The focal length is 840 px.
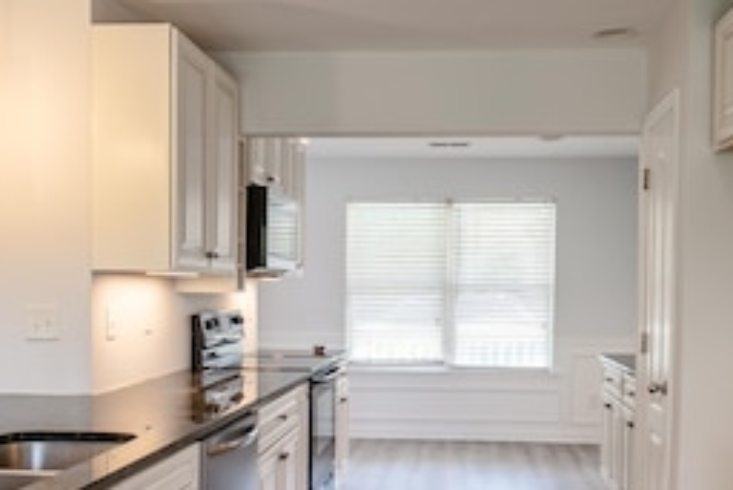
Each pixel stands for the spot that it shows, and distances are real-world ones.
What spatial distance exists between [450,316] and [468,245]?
65 cm

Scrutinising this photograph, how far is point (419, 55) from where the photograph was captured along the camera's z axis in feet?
13.1

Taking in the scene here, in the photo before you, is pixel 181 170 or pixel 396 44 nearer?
pixel 181 170

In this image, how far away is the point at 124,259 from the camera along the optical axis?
316 cm

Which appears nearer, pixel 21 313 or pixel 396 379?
pixel 21 313

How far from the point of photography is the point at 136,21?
142 inches

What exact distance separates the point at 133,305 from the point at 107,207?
54 cm

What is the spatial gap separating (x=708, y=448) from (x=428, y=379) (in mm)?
4433

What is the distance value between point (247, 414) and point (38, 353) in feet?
2.71

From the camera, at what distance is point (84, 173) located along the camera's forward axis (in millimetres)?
3165

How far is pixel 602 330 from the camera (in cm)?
719

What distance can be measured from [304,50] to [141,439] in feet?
7.54

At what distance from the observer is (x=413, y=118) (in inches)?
158

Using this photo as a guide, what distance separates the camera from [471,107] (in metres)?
3.96

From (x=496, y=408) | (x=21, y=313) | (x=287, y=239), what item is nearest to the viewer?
(x=21, y=313)

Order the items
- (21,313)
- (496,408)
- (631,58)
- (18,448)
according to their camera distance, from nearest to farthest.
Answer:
(18,448)
(21,313)
(631,58)
(496,408)

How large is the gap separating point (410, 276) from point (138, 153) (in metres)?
4.50

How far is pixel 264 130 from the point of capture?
417cm

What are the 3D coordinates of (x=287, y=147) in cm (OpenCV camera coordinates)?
(-47, -57, 526)

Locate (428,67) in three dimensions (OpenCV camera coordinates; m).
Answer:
(0.30, -0.81, 4.00)

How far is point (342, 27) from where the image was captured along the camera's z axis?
3.68m

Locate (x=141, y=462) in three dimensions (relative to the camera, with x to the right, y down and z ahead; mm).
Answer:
(-544, 536, 2038)

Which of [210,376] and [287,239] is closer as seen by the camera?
[210,376]
